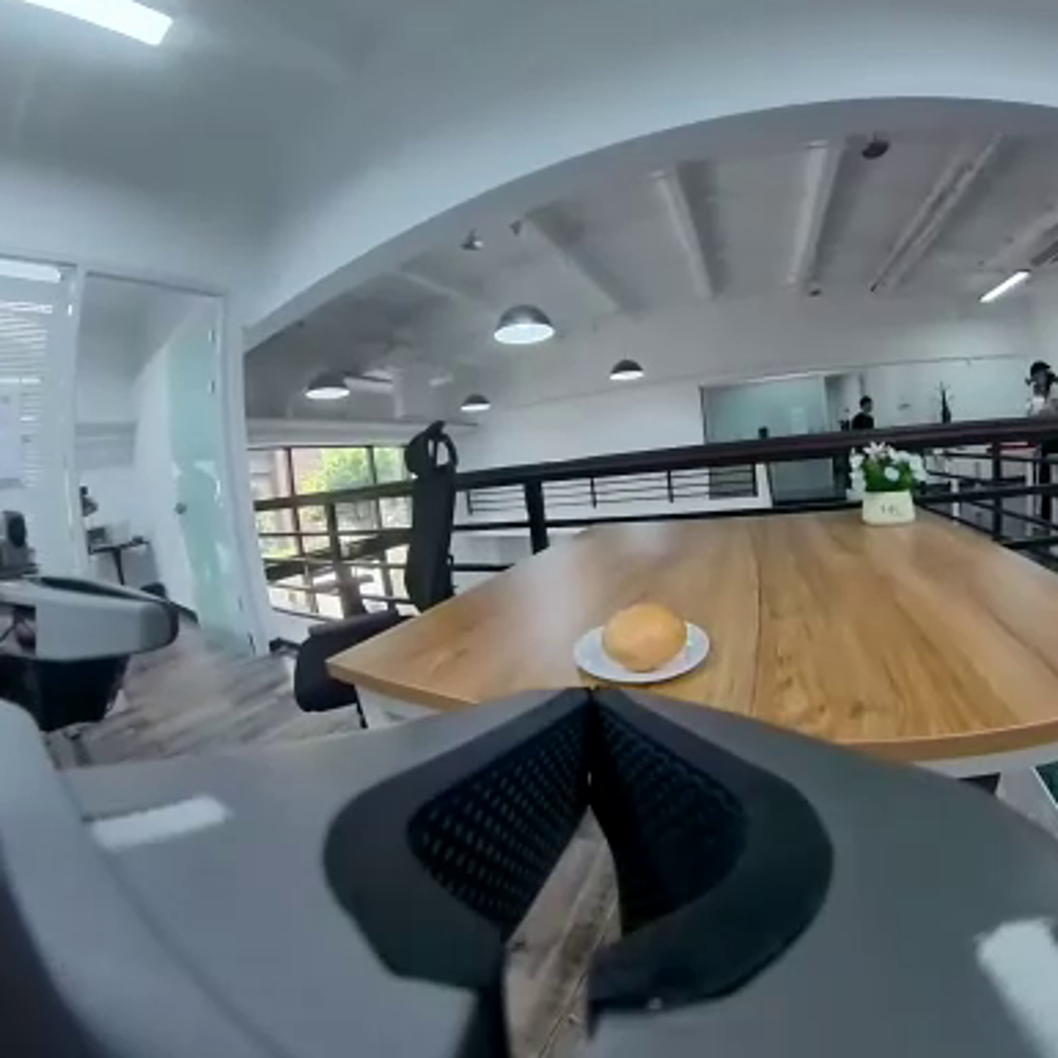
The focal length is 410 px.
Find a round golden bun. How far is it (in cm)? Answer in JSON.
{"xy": [638, 636], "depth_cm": 40.3}
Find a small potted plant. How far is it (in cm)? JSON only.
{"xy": [891, 474], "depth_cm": 82.4}
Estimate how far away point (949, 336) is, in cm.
443.3
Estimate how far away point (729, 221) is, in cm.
409.5
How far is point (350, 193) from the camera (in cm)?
185.3
